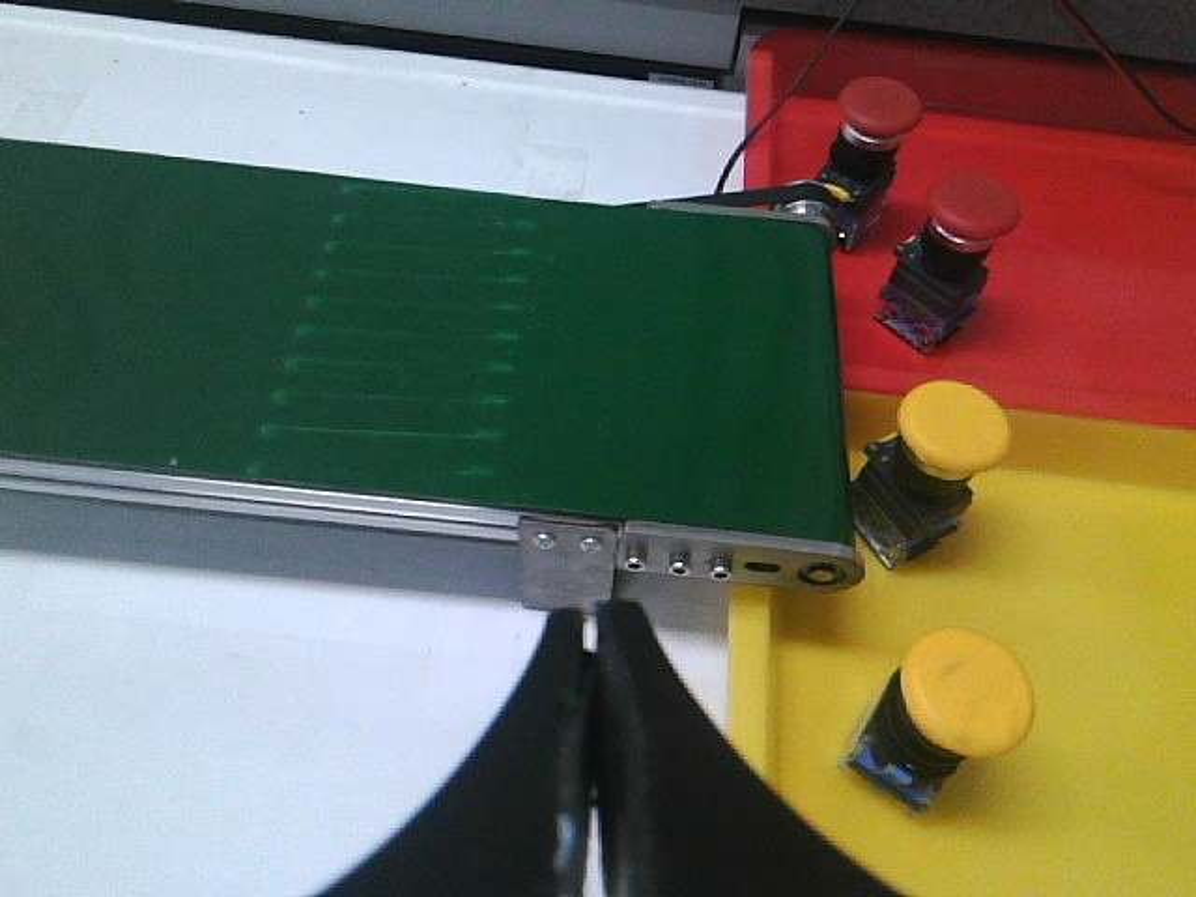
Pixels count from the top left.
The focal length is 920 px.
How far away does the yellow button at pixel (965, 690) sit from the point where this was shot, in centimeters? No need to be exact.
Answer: 27 centimeters
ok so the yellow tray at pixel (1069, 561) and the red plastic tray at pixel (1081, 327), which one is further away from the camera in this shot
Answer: the red plastic tray
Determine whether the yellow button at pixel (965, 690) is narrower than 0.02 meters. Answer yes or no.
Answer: no
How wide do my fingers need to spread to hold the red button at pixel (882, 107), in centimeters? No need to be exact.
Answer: 4 centimeters
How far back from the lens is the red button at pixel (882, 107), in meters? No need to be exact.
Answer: 0.42 meters
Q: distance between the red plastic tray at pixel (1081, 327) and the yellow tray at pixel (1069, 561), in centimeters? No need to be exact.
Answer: 13 centimeters
